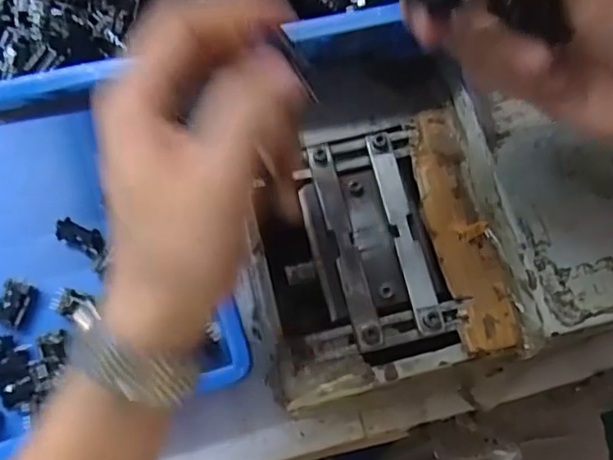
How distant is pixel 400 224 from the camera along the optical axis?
0.34m

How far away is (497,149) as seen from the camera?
13.30 inches

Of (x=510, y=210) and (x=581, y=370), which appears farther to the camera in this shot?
(x=581, y=370)

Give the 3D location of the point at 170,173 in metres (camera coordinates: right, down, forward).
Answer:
(-0.051, -0.021, 0.223)

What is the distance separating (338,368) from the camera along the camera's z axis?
31.8 centimetres

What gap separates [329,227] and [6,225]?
26.1cm

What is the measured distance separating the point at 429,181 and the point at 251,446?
0.21m

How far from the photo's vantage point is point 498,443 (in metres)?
0.39

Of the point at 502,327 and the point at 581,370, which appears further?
the point at 581,370

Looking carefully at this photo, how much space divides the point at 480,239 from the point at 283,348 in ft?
0.42

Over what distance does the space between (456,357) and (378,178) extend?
10.9 centimetres

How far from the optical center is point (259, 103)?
229 millimetres

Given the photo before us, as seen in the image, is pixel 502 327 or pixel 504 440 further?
pixel 504 440

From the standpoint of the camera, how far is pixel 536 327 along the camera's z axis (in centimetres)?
31.9

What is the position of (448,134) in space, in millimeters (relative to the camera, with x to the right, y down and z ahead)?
(85, -57, 353)

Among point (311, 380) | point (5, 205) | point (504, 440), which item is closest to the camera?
point (311, 380)

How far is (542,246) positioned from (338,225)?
112 mm

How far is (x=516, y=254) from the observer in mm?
326

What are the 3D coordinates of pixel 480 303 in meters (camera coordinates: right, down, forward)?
(0.096, 0.041, 0.328)

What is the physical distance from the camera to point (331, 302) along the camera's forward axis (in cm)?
33.7

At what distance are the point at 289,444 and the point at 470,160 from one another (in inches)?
8.45

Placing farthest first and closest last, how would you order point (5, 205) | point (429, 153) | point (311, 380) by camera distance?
point (5, 205), point (429, 153), point (311, 380)

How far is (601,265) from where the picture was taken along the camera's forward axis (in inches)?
12.63
